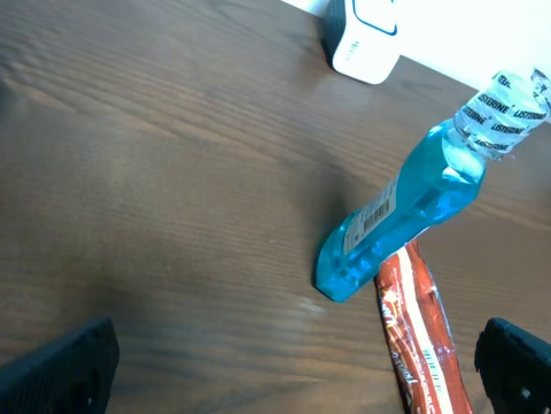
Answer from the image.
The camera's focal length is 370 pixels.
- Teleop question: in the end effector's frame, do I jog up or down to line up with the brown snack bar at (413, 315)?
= down
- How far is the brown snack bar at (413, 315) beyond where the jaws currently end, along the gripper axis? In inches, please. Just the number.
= 5.6
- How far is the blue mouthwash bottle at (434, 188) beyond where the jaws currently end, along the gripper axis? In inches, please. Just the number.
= 4.4
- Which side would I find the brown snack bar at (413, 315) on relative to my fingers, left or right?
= right
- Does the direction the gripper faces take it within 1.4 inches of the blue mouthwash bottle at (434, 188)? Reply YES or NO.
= NO
